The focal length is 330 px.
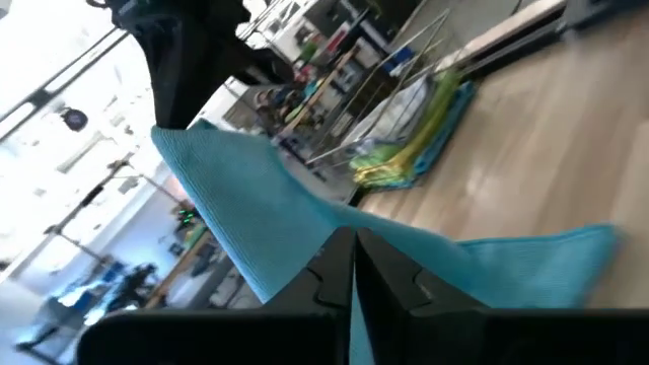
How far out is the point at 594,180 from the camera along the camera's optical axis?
0.865ft

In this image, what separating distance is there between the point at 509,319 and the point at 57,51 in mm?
3458

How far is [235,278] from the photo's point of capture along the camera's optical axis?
3.174 metres

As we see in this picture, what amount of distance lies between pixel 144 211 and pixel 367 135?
356.8 centimetres

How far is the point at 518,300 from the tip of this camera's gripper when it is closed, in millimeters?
197

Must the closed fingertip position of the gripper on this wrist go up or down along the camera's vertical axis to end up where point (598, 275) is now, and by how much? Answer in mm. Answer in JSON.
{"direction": "down", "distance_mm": 40}

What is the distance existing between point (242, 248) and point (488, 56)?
54.7 cm

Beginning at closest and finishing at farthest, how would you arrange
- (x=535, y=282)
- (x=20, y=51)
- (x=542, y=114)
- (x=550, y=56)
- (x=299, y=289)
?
1. (x=299, y=289)
2. (x=535, y=282)
3. (x=542, y=114)
4. (x=550, y=56)
5. (x=20, y=51)

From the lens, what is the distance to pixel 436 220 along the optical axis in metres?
0.396

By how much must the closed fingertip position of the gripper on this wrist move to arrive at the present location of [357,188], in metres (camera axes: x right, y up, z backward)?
(0.049, 0.015, -0.525)

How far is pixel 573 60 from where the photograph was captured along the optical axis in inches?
15.45

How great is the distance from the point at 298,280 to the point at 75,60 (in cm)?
337.2

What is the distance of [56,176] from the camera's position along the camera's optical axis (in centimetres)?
315.0

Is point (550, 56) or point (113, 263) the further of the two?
point (113, 263)

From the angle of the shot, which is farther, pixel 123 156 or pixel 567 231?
pixel 123 156

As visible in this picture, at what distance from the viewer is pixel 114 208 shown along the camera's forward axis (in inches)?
132.80

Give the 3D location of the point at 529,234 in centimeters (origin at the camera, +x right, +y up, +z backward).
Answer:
(17.4, -4.2, -27.9)

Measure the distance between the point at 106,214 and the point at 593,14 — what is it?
3959 millimetres

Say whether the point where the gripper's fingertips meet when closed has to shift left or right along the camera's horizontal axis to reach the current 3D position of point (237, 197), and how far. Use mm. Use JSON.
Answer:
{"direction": "left", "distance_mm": 60}

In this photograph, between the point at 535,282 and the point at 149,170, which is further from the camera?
the point at 149,170

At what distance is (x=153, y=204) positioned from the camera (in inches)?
137.39

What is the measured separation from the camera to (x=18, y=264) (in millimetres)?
3061

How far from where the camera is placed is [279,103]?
381.2 cm

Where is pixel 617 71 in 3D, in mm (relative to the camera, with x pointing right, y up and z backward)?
(290, 114, -325)

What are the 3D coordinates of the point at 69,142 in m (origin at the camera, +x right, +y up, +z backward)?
(-2.494, 0.419, -3.148)

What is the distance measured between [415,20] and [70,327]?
5037mm

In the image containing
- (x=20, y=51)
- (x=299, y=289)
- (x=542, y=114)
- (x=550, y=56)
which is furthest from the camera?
(x=20, y=51)
